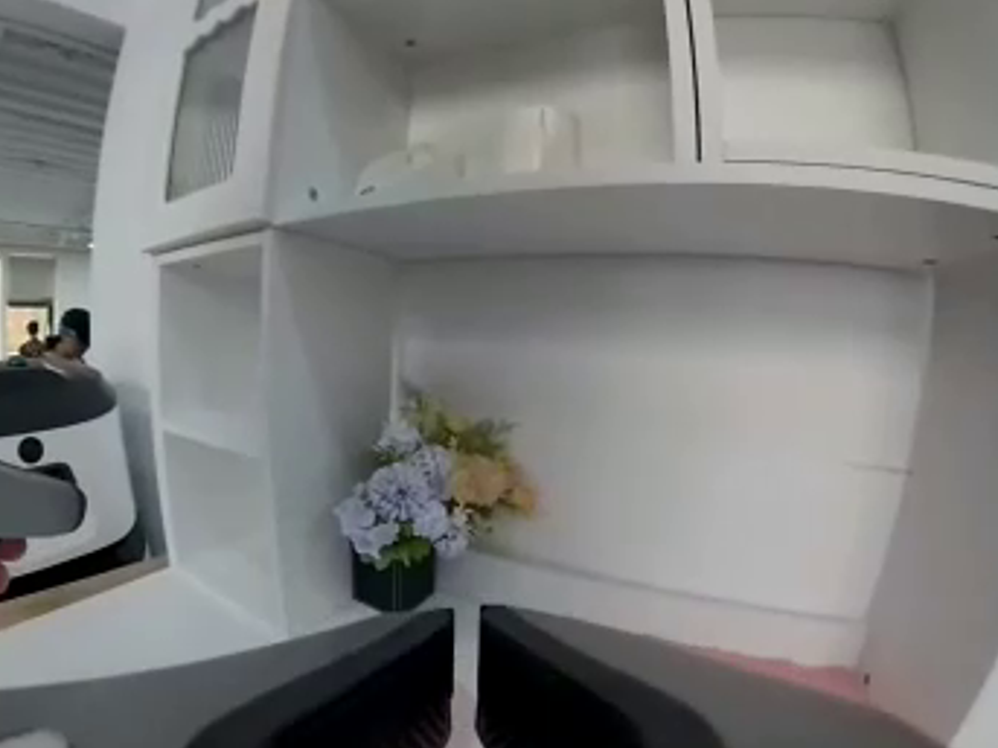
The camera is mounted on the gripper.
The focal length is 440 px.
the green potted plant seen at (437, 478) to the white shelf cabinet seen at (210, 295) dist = 47 cm.
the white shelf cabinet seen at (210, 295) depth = 61 cm.
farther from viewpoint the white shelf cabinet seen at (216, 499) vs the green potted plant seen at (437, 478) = The white shelf cabinet.
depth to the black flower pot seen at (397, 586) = 55 cm.
